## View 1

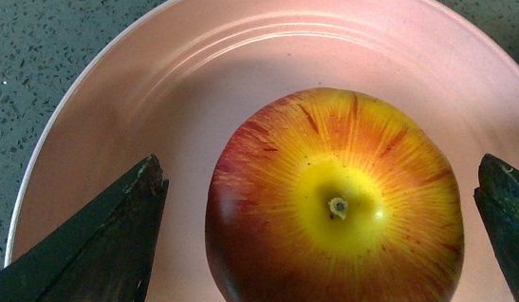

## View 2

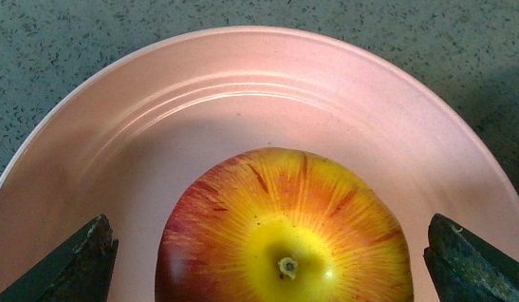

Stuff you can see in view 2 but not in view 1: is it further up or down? up
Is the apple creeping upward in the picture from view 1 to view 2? no
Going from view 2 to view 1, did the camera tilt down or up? down
